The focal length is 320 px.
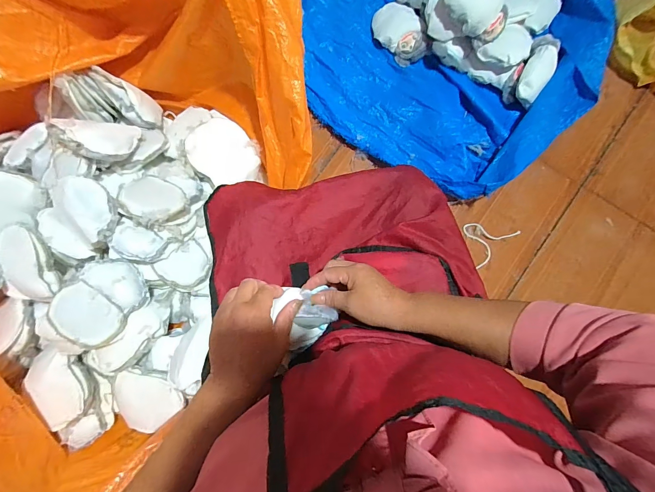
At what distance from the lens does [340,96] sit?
0.886 metres

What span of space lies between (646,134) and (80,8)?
1360mm

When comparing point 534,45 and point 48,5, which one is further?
point 534,45

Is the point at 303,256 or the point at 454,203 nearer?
the point at 303,256

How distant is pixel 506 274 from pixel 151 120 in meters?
0.985

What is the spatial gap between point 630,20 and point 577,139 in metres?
0.296

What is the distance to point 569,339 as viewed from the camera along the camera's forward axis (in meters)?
0.289

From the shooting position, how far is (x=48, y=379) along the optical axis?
27.31 inches

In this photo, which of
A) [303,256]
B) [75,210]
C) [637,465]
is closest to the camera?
[637,465]

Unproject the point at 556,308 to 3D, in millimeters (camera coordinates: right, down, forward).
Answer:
(232, 64, 325)

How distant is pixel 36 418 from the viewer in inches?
26.10

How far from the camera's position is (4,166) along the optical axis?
78.6 cm

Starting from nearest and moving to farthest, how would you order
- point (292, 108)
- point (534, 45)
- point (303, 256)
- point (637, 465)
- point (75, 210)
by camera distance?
point (637, 465)
point (303, 256)
point (292, 108)
point (75, 210)
point (534, 45)

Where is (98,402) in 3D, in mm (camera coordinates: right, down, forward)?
(-525, 359, 734)

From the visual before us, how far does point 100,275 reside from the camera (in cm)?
66.7

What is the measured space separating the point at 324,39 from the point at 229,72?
1.035 feet

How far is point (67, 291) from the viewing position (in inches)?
25.87

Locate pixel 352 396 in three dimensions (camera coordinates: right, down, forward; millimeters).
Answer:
(20, 118, 251)

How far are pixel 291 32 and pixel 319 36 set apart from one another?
17.44 inches

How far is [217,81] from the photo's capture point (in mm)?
804

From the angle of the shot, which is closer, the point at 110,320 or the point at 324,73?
the point at 110,320

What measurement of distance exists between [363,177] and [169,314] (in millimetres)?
558

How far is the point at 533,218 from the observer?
0.833 m
